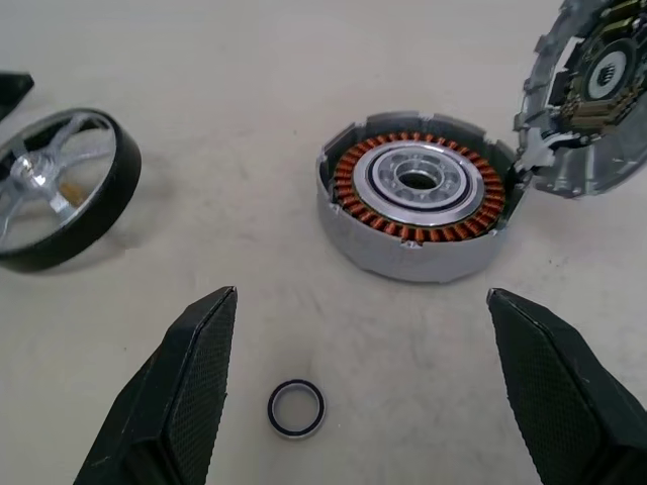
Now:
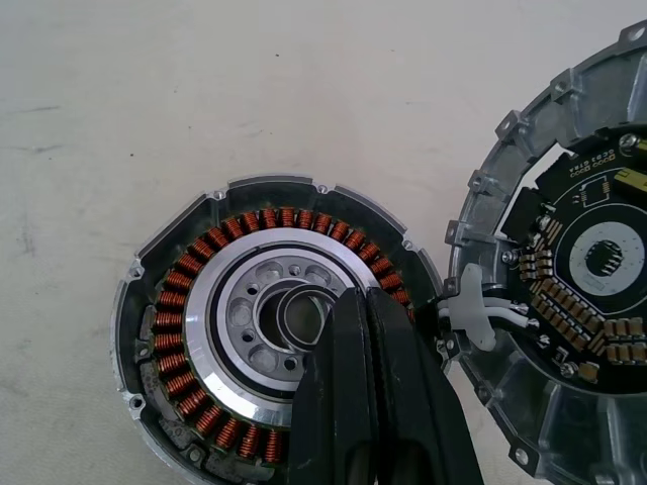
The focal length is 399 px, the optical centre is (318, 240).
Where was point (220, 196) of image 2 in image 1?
[363, 125]
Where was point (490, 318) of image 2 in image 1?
[549, 146]
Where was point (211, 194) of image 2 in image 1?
[357, 124]
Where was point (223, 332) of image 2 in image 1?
[379, 184]
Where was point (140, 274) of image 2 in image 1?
[324, 159]
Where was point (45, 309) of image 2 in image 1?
[260, 204]
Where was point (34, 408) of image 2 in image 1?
[264, 247]
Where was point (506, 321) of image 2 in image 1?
[560, 141]
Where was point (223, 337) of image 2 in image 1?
[379, 186]
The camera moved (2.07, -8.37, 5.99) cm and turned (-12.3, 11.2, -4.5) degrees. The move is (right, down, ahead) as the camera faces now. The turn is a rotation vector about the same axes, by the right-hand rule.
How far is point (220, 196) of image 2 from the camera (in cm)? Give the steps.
Same point in image 1: (363, 125)
Lens distortion: small
Corrected for the turn = (363, 125) rotated by (12.3, -11.2, 4.5) degrees = (298, 26)
Disparity in y = 26 - 196 = -170 px
Pixels from centre = 26 - 240 = -214 px
Depth = (focal length · move down - pixels from centre · move ahead) / disparity = (399 · (-8.37) - (-214) · 5.99) / (-170) = (-3339.63 - (-1281.86)) / (-170) = -2057.77 / (-170) = 12.1 cm
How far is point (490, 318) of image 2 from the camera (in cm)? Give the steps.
Same point in image 1: (549, 146)
Lens distortion: small
Corrected for the turn = (549, 146) rotated by (12.3, -11.2, 4.5) degrees = (475, 78)
Disparity in y = 78 - 318 = -240 px
Pixels from centre = 78 - 240 = -162 px
Depth = (focal length · move down - pixels from centre · move ahead) / disparity = (399 · (-8.37) - (-162) · 5.99) / (-240) = (-3339.63 - (-970.38)) / (-240) = -2369.25 / (-240) = 9.9 cm
